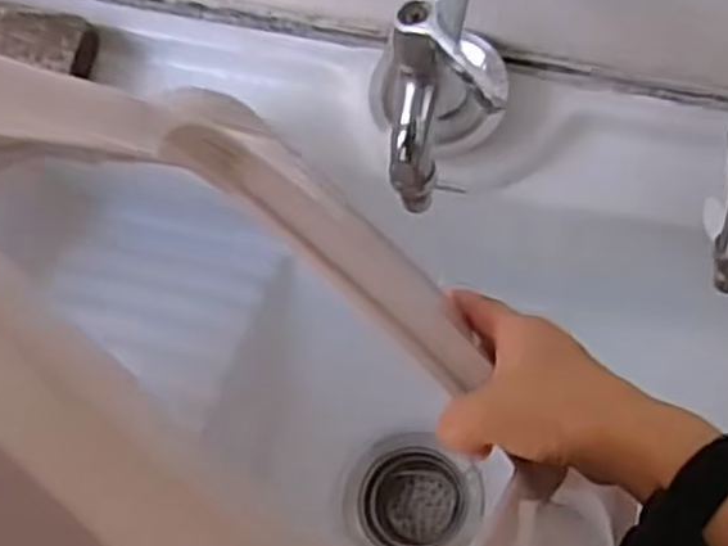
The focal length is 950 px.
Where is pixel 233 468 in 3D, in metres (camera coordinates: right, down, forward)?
(-0.101, 0.156, 0.775)

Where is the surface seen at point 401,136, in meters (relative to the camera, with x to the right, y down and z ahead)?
(0.019, -0.063, 0.448)

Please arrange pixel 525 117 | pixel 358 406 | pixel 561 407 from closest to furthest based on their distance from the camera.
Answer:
pixel 561 407 < pixel 525 117 < pixel 358 406

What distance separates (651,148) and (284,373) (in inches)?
13.64

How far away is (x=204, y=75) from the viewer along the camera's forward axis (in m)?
0.671

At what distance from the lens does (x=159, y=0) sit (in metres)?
0.693

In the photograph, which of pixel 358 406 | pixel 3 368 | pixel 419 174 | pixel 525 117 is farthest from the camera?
pixel 358 406

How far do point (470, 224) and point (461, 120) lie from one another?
85mm

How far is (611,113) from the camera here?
0.603 m

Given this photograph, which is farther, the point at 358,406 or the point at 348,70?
the point at 358,406

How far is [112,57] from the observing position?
0.691 metres

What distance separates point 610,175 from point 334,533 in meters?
0.363

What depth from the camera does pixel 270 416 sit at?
30.78 inches

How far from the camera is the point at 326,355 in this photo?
0.781 m

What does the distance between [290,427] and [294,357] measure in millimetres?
56

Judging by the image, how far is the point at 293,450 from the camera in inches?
30.68

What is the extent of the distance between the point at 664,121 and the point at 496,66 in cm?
11.6

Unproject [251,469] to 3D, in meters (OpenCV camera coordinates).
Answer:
(-0.087, 0.158, 0.778)

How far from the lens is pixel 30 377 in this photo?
183mm

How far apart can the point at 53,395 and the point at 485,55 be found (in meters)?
0.446

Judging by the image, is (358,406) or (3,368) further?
(358,406)

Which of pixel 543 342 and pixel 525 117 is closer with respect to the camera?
pixel 543 342

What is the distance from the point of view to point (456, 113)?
0.597 metres
